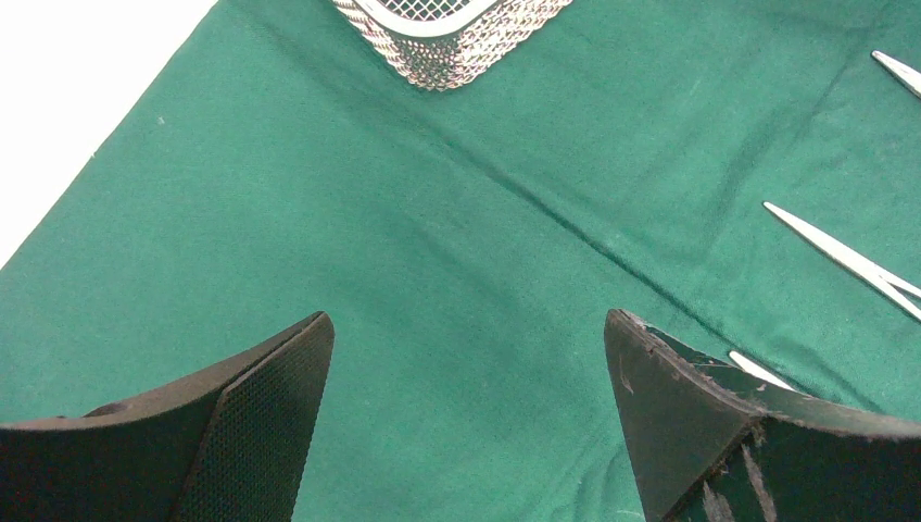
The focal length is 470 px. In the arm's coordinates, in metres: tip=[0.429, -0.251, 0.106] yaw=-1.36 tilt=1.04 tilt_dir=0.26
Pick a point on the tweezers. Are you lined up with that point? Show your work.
Tweezers: at (887, 62)
Spot straight below the gripper: (483, 329)
Offset right in the picture ≈ 0.204 m
Offset up in the picture ≈ 0.131 m
Picture right, in the arm's axes = (cos(yaw), sin(yaw)) = (cos(-1.36), sin(-1.36)) = (0.209, -0.978)
Picture up, in the arm's axes = (-sin(yaw), cos(yaw)) = (0.978, 0.209)
Move = offset right × picture right + offset up × picture up = 0.204 × (0.209, -0.978) + 0.131 × (0.978, 0.209) = (0.171, -0.172) m
New position = tip + move = (0.429, -0.251) + (0.171, -0.172) = (0.600, -0.423) m
Distance to move = √(0.171² + (-0.172)²) = 0.243 m
Lined up (within 0.02 m)? 0.243 ≥ 0.02, so no
